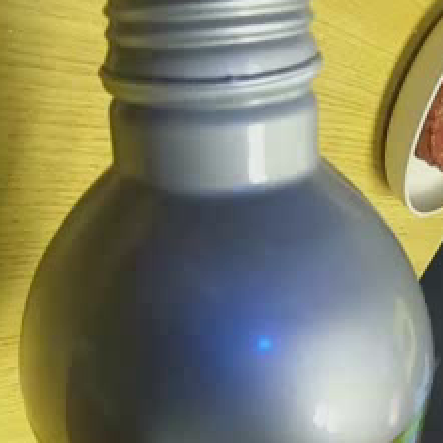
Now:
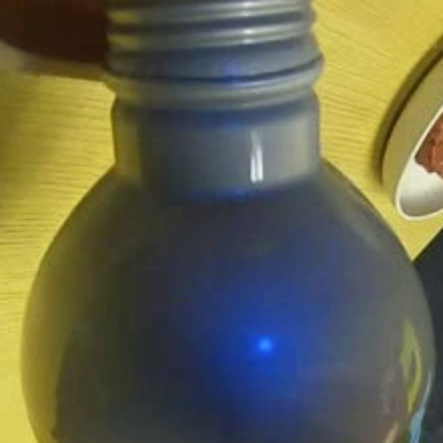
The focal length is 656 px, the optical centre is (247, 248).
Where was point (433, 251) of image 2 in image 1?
out of view
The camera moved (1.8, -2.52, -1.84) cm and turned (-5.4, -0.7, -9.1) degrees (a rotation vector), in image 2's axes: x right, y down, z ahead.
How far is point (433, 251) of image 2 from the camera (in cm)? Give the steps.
Match in image 1: out of view, so can't triangulate
Depth ≈ 74.7 cm
